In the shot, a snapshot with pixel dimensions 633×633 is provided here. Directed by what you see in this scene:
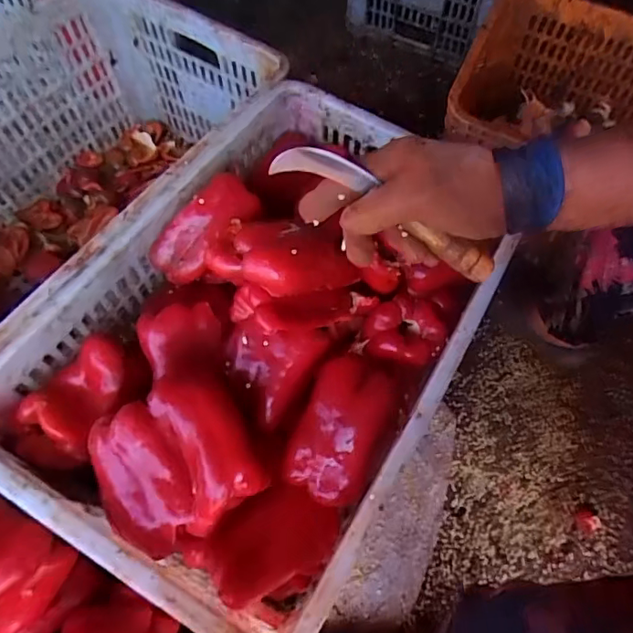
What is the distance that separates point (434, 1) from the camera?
0.983m

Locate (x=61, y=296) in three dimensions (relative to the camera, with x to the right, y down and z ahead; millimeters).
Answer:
(-234, -22, 521)

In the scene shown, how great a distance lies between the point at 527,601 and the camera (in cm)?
29.4

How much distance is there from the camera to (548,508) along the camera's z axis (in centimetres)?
70.8

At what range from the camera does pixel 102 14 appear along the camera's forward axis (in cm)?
74.9

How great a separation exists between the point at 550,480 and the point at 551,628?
51.7 cm

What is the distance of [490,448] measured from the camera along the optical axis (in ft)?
2.430

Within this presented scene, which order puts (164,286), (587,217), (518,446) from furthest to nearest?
(518,446) > (164,286) > (587,217)

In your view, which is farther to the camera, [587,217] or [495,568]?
[495,568]

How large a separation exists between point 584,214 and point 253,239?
29.3 centimetres

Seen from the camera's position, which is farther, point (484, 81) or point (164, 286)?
point (484, 81)

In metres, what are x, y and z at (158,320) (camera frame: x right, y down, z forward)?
(-0.151, 0.000, 0.536)

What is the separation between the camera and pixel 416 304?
1.829 ft

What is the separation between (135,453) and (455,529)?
1.444 feet

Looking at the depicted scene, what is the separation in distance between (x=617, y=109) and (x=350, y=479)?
2.668 feet

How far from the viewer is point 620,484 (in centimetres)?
70.6

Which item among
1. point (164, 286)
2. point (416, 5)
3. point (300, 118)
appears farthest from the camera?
point (416, 5)

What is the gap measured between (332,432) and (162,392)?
0.154 m

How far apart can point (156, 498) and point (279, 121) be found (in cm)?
46.5

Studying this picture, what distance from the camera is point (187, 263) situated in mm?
567

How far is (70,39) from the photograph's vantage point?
0.774 metres

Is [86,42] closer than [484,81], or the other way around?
[86,42]

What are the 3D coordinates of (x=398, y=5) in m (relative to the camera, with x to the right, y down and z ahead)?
(0.169, -0.641, 1.003)
